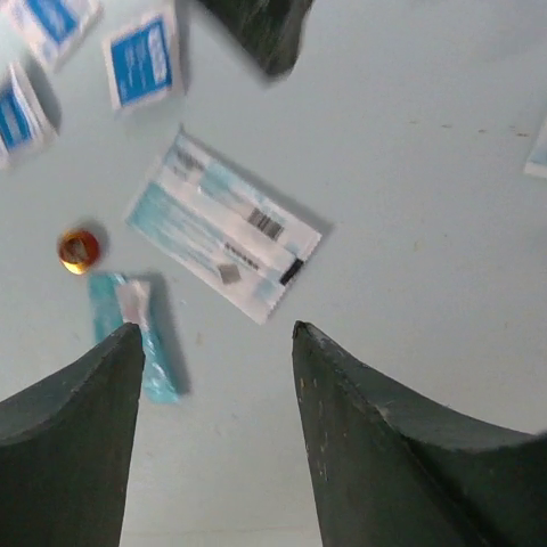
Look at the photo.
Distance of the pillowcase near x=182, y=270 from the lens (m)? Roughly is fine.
I can't find the pillowcase in this picture.

